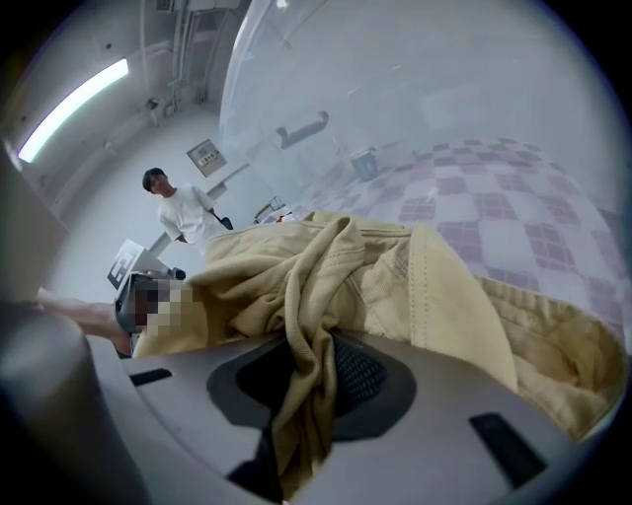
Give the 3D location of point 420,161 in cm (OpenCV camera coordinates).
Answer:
(35.6, -32.2, 39.5)

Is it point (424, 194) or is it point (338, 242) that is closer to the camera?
point (338, 242)

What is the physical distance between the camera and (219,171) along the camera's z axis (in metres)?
2.02

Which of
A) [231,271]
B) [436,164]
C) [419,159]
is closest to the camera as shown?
[231,271]

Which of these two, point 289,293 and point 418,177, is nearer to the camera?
point 289,293

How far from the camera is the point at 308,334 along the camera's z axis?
0.10m

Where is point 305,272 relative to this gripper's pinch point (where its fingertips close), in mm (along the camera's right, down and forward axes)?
(0, -41, 1)

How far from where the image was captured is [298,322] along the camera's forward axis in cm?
9.7

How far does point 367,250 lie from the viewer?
0.13m

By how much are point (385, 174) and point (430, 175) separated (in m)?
0.18

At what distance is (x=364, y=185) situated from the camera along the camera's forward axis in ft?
1.56

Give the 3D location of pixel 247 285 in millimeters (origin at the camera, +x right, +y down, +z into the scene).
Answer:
(-53, 23, 109)

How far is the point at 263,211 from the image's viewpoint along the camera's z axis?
242.3 cm

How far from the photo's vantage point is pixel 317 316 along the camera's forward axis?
99 millimetres

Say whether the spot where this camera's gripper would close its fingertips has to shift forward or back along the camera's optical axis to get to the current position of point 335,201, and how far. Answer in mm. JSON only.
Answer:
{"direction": "forward", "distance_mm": 411}

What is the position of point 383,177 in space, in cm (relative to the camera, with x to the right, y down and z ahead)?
(23.5, -27.1, 45.2)

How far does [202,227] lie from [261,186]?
1700mm

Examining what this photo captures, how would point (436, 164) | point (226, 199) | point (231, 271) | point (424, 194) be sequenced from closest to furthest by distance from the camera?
1. point (231, 271)
2. point (424, 194)
3. point (436, 164)
4. point (226, 199)

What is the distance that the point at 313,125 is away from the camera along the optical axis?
1.083ft

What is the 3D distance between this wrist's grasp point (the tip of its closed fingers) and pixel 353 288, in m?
0.05

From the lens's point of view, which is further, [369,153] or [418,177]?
[369,153]

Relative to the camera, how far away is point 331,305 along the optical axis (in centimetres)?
10.5

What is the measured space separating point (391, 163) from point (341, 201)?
278 mm

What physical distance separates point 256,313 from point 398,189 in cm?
41.4

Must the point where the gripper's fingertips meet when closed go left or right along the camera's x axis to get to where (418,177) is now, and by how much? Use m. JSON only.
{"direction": "right", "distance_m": 0.289}

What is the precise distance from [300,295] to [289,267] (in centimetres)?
2.3

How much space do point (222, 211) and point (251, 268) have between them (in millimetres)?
2691
